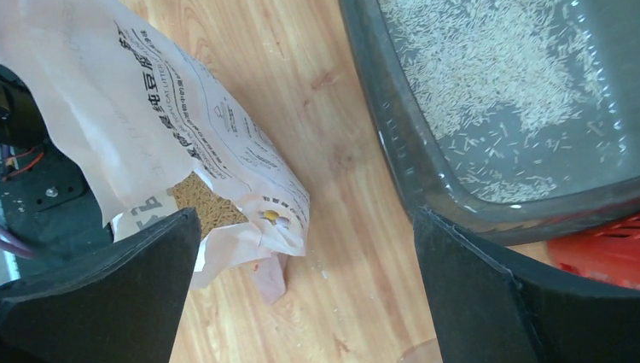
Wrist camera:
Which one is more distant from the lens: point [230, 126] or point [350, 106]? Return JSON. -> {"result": "point [350, 106]"}
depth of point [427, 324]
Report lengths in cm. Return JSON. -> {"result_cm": 9.1}
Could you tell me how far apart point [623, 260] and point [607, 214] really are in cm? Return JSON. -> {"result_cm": 4.6}
